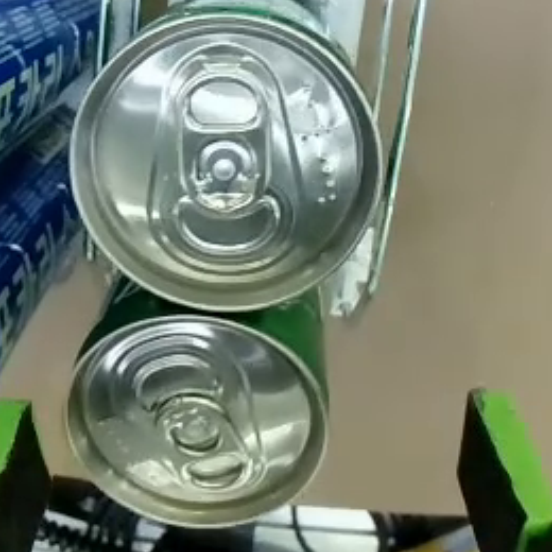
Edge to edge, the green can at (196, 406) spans five centimetres.
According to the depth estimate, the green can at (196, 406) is fourteen centimetres from the camera.
